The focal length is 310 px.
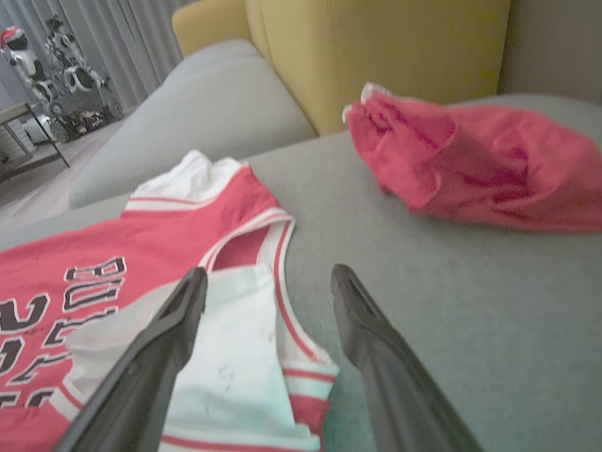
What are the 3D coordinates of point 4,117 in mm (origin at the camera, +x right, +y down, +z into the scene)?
(-1800, -675, 1688)

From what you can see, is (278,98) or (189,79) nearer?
(278,98)

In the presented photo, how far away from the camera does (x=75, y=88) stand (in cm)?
280.2

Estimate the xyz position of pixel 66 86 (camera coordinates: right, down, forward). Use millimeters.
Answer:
(-2252, -1359, 2799)

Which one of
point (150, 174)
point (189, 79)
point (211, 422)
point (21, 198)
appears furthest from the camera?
point (21, 198)

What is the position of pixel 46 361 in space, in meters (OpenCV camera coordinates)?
(-0.180, 0.095, 0.189)

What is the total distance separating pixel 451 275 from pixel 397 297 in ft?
0.122

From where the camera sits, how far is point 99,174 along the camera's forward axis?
0.624 meters

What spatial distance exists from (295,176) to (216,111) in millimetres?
493

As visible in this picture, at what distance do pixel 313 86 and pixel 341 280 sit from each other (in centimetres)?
59.8

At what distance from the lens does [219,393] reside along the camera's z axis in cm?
14.1

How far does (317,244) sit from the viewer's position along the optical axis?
0.783 ft

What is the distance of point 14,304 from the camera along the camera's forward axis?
0.245m

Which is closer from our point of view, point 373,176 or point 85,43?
point 373,176

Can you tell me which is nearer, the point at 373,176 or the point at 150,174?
the point at 373,176

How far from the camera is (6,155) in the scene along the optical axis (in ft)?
8.079

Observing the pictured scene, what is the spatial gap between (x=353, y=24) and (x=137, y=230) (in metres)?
0.439

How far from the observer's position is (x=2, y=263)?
1.023 ft

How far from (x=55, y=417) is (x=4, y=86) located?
14.109 ft

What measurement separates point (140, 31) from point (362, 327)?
398.7cm

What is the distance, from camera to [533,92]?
539mm

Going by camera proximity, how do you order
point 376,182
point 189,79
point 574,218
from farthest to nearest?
point 189,79, point 376,182, point 574,218

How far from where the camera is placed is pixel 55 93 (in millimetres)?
2897
